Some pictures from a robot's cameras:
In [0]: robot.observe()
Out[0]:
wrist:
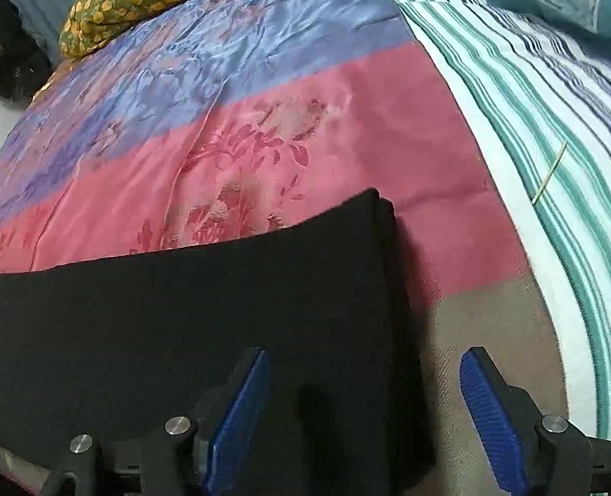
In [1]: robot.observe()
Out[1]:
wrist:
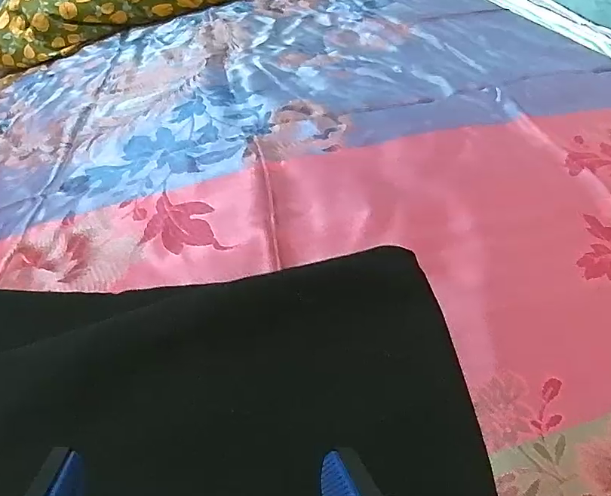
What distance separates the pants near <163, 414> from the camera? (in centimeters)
Maybe 16.1 cm.
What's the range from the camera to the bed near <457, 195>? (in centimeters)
Its depth is about 27.4 cm.
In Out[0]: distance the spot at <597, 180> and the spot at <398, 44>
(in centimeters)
20.9 cm
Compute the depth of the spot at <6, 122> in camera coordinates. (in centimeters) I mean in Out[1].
About 60.7 cm.
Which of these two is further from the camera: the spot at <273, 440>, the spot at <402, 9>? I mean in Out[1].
The spot at <402, 9> is further away.
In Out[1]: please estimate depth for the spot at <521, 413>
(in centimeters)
Its depth is about 16.3 cm.
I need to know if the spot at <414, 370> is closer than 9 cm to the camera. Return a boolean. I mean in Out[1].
false
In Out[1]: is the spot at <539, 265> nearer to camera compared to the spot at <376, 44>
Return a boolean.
true
